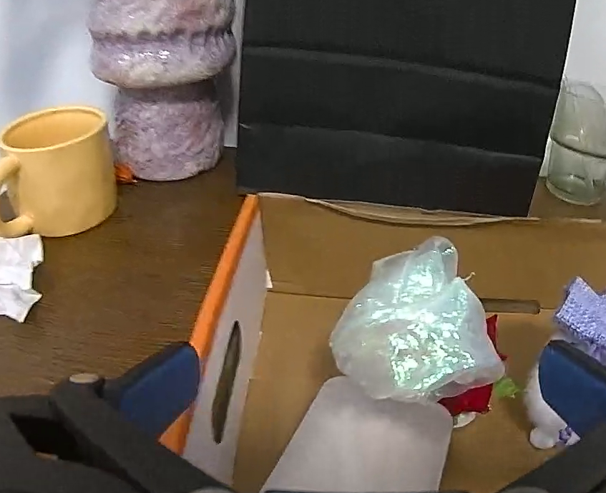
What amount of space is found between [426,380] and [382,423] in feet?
0.105

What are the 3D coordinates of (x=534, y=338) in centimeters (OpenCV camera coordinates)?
(14.5, 6.0, 31.5)

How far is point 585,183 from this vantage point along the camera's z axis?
1.534 feet

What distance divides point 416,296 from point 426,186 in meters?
0.246

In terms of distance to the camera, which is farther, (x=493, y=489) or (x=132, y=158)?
(x=132, y=158)

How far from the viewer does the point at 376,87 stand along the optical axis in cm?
40.1

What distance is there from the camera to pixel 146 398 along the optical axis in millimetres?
116

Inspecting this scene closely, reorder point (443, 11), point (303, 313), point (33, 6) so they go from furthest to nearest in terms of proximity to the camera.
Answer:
1. point (33, 6)
2. point (443, 11)
3. point (303, 313)

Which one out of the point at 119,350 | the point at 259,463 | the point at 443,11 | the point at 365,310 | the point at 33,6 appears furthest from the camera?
the point at 33,6

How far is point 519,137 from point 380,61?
127mm

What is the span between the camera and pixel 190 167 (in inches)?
18.76

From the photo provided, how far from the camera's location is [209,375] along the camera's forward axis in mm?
212

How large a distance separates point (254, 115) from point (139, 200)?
0.124 metres

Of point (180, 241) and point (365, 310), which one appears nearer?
point (365, 310)

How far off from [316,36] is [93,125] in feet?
0.652

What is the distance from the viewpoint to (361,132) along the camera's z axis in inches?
16.63

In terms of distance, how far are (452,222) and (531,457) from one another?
14.4 centimetres

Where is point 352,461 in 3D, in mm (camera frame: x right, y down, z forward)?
(18, 84, 198)

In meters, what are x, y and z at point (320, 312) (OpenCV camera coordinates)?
(0.011, 0.042, 0.337)

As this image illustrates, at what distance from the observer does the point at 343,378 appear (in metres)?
0.241

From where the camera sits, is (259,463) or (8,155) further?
(8,155)

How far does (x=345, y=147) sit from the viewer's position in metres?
0.430

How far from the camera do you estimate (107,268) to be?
0.369m
